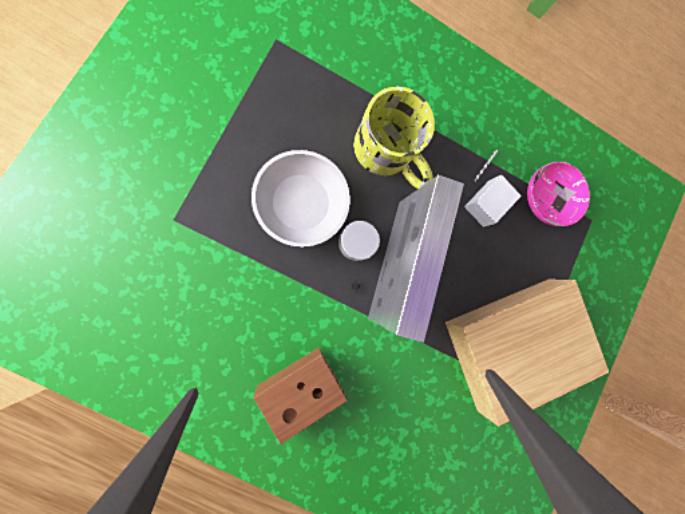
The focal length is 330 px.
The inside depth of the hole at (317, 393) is 0.6 inches.
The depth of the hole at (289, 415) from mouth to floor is 0.3 inches.
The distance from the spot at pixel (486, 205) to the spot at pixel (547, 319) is 5.8 inches.
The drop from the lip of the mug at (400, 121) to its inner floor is 2.5 inches.
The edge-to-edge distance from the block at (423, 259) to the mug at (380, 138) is 0.4 inches.
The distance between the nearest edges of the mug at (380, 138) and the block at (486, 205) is 2.4 inches.
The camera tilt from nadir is 9°.
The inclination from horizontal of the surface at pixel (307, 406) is 0°.
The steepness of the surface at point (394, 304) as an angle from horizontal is 90°.
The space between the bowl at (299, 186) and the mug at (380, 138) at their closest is 1.3 inches.
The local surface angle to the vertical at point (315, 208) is 90°.
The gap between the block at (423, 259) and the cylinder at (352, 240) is 0.6 inches.
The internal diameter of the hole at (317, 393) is 0.4 inches.
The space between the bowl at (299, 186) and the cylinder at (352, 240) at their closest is 0.2 inches.
